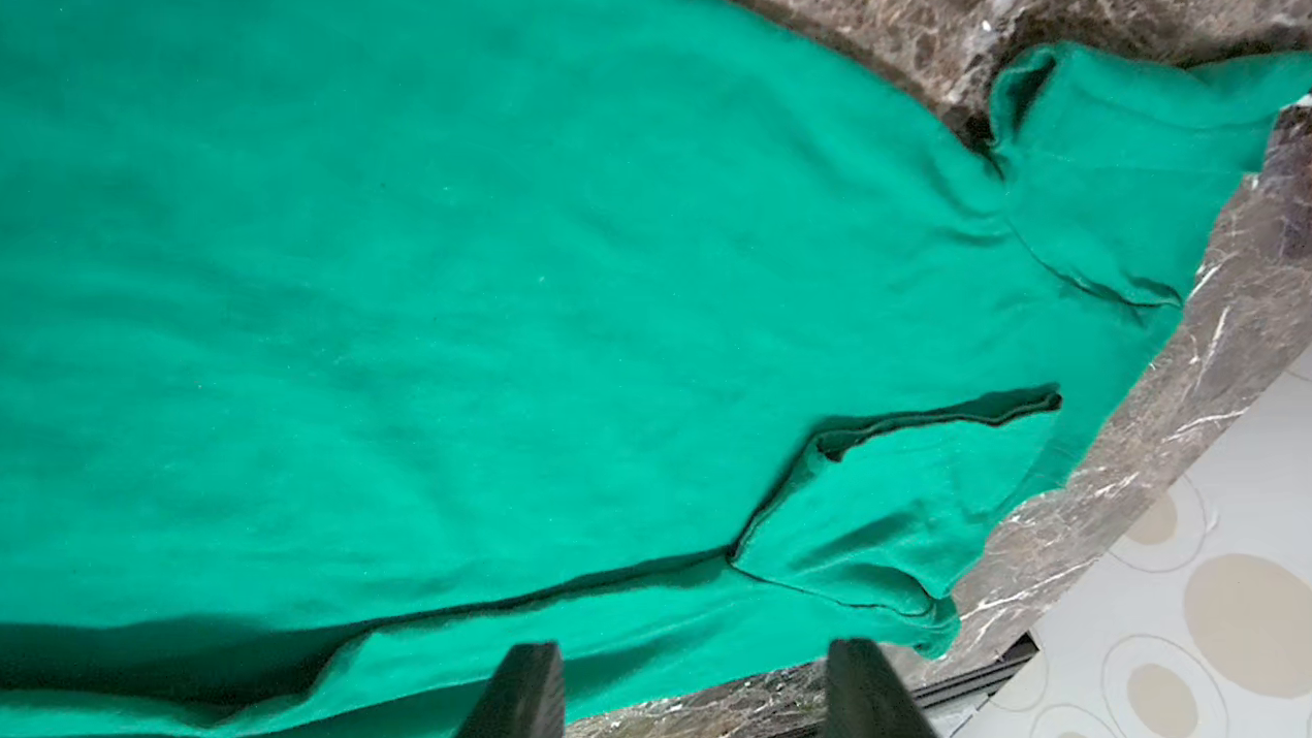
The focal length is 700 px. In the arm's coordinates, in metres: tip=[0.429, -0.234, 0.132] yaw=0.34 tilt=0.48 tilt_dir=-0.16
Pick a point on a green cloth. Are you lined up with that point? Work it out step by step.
Green cloth: pixel (337, 296)
Where the gripper would land: (503, 220)
Offset right in the image ≈ -0.042 m
Offset up in the image ≈ -0.008 m
Image right, in the arm's axes = (cos(yaw), sin(yaw)) = (cos(0.34), sin(0.34)) = (0.943, 0.333)
Image up, in the arm's axes = (-sin(yaw), cos(yaw)) = (-0.333, 0.943)
Move = offset right * image right + offset up * image up = -0.042 * (0.943, 0.333) + (-0.008) * (-0.333, 0.943) = (-0.037, -0.022) m
Target = tip + move = (0.429, -0.234) + (-0.037, -0.022) = (0.392, -0.256) m
Distance to move = sqrt((-0.037)^2 + (-0.022)^2) = 0.043 m
Lined up (within 0.02 m)? 0.043 >= 0.02, so no
